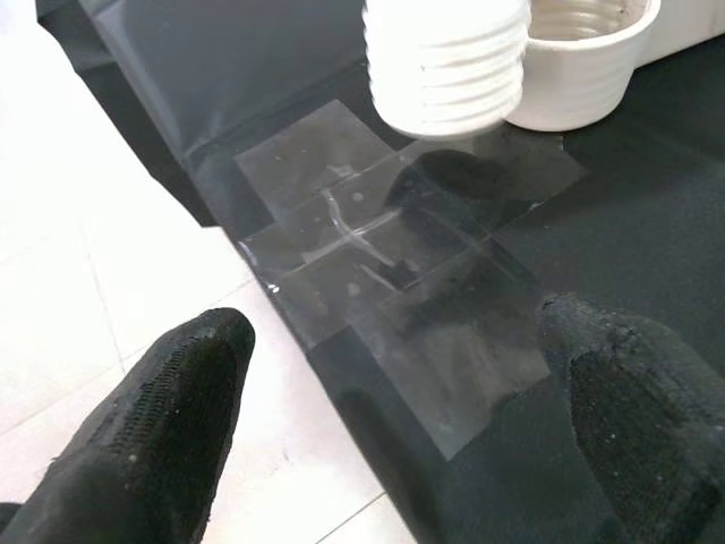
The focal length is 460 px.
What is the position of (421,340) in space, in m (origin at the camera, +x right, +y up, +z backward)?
(0.022, -0.027, -0.183)

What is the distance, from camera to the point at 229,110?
292 millimetres

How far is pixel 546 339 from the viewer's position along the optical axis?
97 mm

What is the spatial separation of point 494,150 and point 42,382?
1.01 metres

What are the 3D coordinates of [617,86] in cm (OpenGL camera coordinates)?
(11.3, 8.4, -20.6)

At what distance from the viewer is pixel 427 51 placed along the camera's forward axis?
0.16 meters

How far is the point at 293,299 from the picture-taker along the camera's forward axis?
0.679 ft

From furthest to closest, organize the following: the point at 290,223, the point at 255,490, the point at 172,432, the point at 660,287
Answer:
the point at 255,490 → the point at 290,223 → the point at 660,287 → the point at 172,432

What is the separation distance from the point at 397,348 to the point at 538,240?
7.7 centimetres

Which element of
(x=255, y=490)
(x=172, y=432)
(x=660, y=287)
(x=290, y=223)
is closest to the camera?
(x=172, y=432)

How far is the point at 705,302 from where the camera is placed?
16.8 centimetres

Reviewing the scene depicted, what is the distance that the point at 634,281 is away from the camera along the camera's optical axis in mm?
178

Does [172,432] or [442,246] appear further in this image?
[442,246]

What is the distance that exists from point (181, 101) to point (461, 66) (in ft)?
0.72

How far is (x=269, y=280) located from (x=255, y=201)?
0.178 feet

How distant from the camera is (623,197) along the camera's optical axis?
0.661ft

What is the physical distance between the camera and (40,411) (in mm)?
877

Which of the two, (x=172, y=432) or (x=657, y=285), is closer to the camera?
(x=172, y=432)

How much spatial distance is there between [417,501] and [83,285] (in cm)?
107.6

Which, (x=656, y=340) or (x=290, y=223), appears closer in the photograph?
(x=656, y=340)

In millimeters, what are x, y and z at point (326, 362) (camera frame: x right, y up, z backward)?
(-16, -36, -187)

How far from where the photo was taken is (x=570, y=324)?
87mm
